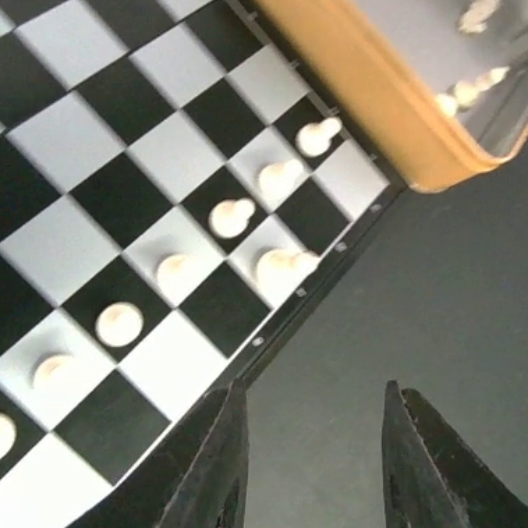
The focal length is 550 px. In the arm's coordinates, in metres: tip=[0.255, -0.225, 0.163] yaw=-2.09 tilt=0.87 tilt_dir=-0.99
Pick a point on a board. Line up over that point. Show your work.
Board: pixel (75, 91)
Going straight down, the gripper lands at: (150, 404)
Offset right in the image ≈ -0.043 m
Offset up in the image ≈ 0.124 m
Image right, in the arm's axes = (cos(yaw), sin(yaw)) = (cos(-2.09), sin(-2.09)) = (-0.496, -0.868)
Image up, in the arm's axes = (-sin(yaw), cos(yaw)) = (0.868, -0.496)
Move = offset right * image right + offset up * image up = -0.043 * (-0.496, -0.868) + 0.124 * (0.868, -0.496) = (0.129, -0.024) m
Target = tip + move = (0.255, -0.225) + (0.129, -0.024) = (0.384, -0.249) m
Length of the move = sqrt(0.129^2 + (-0.024)^2) = 0.131 m
Already lined up (within 0.02 m)? 0.131 >= 0.02, so no
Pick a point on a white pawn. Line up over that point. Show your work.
White pawn: pixel (314, 140)
Going straight down, the gripper lands at: (150, 404)
Offset right in the image ≈ 0.065 m
Offset up in the image ≈ 0.125 m
Image right, in the arm's axes = (cos(yaw), sin(yaw)) = (cos(-2.09), sin(-2.09)) = (-0.496, -0.868)
Image up, in the arm's axes = (-sin(yaw), cos(yaw)) = (0.868, -0.496)
Move = offset right * image right + offset up * image up = 0.065 * (-0.496, -0.868) + 0.125 * (0.868, -0.496) = (0.076, -0.118) m
Target = tip + move = (0.255, -0.225) + (0.076, -0.118) = (0.331, -0.343) m
Length of the move = sqrt(0.076^2 + (-0.118)^2) = 0.140 m
Already lined up (within 0.02 m)? 0.140 >= 0.02, so no
